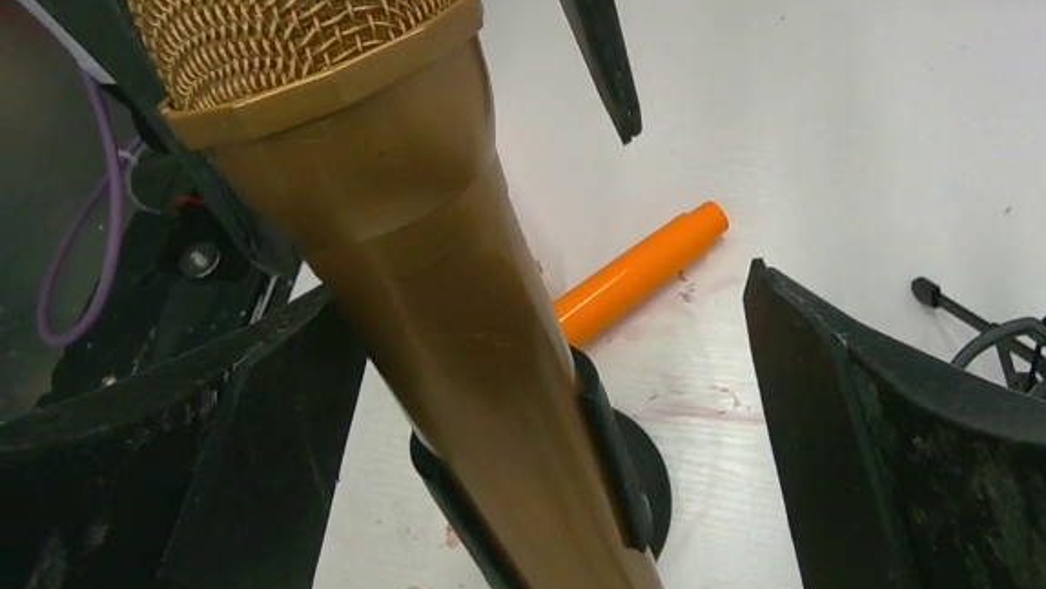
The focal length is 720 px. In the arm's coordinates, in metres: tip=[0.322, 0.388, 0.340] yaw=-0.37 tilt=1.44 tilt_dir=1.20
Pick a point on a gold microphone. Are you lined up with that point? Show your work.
Gold microphone: pixel (305, 15)
Going straight down, the gripper lands at: (607, 517)
Offset right in the picture: about -0.027 m
Offset up in the picture: about 0.007 m
Picture right, in the arm's axes = (cos(yaw), sin(yaw)) = (cos(-0.37), sin(-0.37)) = (0.932, -0.362)
Picture up, in the arm's axes = (-sin(yaw), cos(yaw)) = (0.362, 0.932)
Move = offset right * picture right + offset up * picture up = -0.027 * (0.932, -0.362) + 0.007 * (0.362, 0.932) = (-0.023, 0.016) m
Goal = tip + move = (0.322, 0.388) + (-0.023, 0.016) = (0.299, 0.404) m
Distance to move = sqrt((-0.023)^2 + 0.016^2) = 0.028 m
Lined up (within 0.02 m)? 0.028 >= 0.02, so no
